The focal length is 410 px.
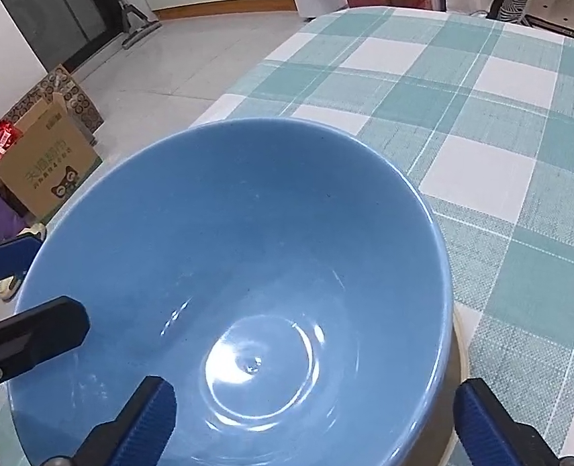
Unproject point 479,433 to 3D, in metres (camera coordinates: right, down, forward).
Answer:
(0.047, 0.049, 0.084)

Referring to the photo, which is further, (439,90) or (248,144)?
(439,90)

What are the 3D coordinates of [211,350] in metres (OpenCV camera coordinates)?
(-0.037, 0.056, 0.193)

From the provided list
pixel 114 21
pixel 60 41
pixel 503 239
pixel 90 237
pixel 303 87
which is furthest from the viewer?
pixel 114 21

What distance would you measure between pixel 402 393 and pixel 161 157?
0.465ft

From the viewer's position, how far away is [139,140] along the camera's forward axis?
1375 millimetres

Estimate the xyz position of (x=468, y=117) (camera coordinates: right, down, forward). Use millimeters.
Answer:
(154, -104, 323)

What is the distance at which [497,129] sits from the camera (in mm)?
304

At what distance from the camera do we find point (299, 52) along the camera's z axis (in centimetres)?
47.4

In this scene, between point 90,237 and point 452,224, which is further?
point 452,224

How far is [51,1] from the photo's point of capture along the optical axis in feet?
5.730

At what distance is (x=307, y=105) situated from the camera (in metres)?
0.392

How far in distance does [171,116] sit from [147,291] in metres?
1.346

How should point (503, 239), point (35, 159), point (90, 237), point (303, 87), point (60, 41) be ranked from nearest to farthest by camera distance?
point (90, 237) < point (503, 239) < point (303, 87) < point (35, 159) < point (60, 41)

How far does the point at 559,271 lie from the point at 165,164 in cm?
23.4

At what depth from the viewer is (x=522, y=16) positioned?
4.053 feet

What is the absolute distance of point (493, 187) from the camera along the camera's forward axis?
0.270 meters

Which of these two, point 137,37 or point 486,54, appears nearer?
point 486,54

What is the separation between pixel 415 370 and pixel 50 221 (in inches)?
56.28

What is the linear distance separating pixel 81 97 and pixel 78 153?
34.6 centimetres

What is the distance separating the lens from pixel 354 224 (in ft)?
0.533

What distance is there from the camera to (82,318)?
13.4 centimetres

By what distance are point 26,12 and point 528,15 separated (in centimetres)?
238.8
